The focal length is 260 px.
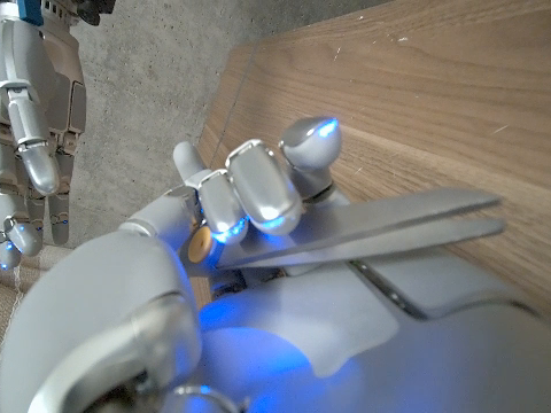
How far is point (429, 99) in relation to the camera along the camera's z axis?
200 millimetres

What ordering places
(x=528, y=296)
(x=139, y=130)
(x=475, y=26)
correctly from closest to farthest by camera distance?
1. (x=528, y=296)
2. (x=475, y=26)
3. (x=139, y=130)

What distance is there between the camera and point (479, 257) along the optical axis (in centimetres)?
15.3

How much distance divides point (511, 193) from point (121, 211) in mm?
890

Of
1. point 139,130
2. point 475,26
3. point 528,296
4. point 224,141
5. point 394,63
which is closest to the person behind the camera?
point 528,296

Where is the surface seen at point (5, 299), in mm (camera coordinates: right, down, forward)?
(-658, 210, 519)

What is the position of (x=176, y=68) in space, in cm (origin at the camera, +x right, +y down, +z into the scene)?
(-28.4, -36.1, 69.6)

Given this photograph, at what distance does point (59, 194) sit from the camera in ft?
0.793

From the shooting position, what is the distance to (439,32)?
0.208m

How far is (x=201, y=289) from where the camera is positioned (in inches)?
17.64

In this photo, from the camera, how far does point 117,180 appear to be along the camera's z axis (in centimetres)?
73.6

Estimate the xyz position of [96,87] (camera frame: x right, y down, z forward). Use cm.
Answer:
(-48.4, -29.7, 63.0)

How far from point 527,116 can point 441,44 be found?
81 mm

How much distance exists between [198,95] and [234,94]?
220mm

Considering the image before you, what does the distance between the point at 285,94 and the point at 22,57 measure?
0.301 metres

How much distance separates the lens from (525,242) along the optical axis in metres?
0.141

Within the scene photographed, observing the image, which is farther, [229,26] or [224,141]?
[229,26]

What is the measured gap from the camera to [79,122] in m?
0.243

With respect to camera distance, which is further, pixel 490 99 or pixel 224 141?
pixel 224 141

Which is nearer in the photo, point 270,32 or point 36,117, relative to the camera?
point 36,117

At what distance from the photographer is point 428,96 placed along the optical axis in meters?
0.201

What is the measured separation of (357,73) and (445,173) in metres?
0.137
